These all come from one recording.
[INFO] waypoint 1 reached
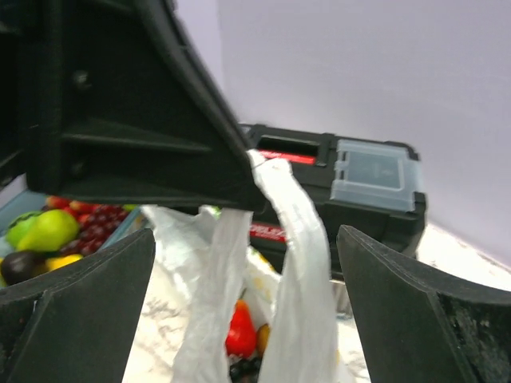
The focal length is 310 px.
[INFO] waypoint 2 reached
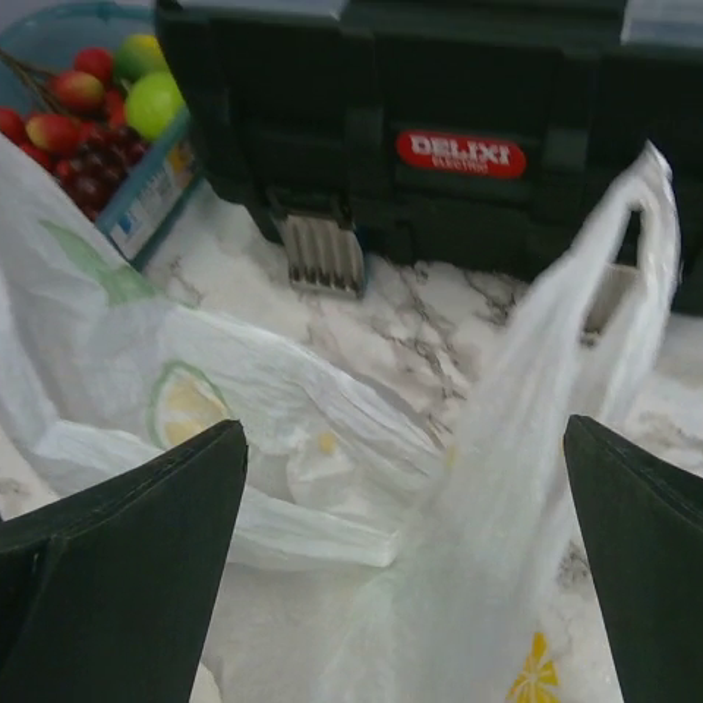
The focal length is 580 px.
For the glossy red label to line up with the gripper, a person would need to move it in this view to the left.
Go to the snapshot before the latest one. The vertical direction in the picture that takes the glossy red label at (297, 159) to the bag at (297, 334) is down.
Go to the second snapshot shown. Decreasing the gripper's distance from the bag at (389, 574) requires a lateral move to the left.
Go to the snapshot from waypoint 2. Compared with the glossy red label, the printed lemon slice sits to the left in the photo.
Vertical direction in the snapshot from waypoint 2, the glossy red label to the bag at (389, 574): down.
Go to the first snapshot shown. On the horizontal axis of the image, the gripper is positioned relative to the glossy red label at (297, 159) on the left.
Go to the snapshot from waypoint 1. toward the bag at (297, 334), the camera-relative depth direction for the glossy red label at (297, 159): closer
